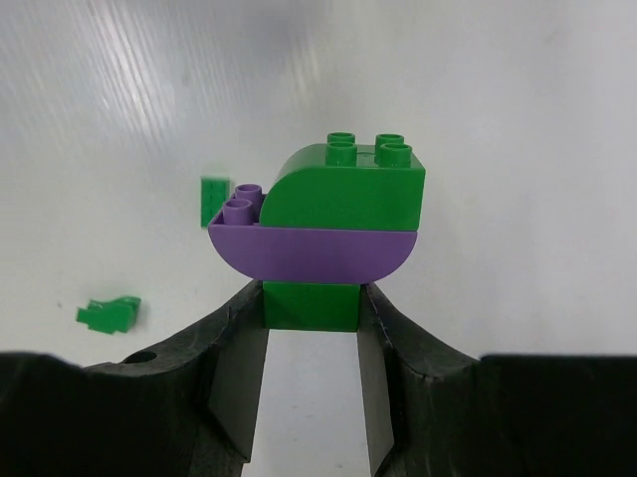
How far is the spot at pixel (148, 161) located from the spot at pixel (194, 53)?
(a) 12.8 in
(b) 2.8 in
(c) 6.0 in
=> b
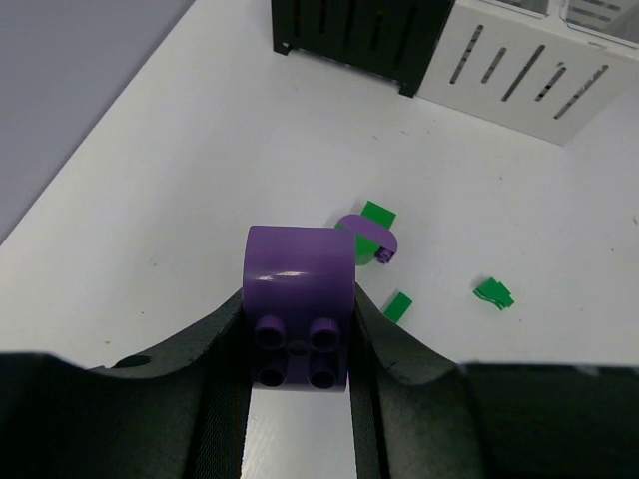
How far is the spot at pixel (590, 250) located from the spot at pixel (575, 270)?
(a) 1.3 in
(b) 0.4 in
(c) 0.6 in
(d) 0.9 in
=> a
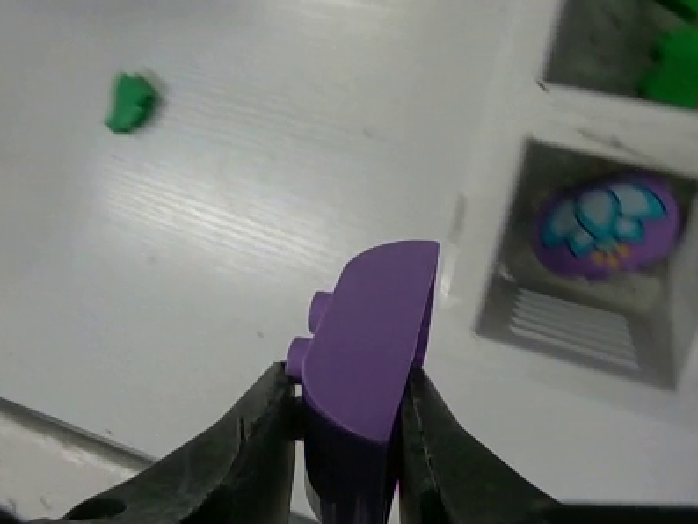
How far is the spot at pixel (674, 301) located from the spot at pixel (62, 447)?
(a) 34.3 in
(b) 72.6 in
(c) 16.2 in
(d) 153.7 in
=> c
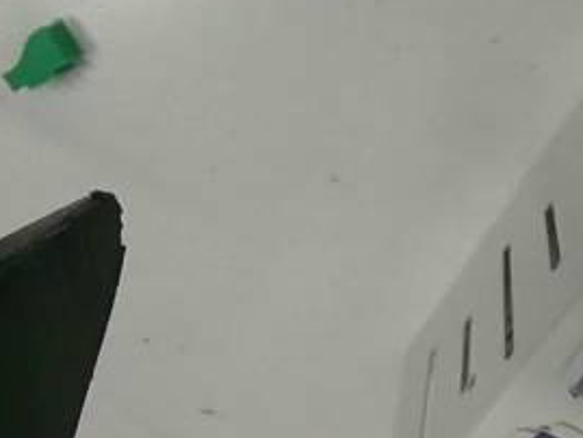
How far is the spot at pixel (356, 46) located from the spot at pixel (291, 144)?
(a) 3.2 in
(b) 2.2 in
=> b
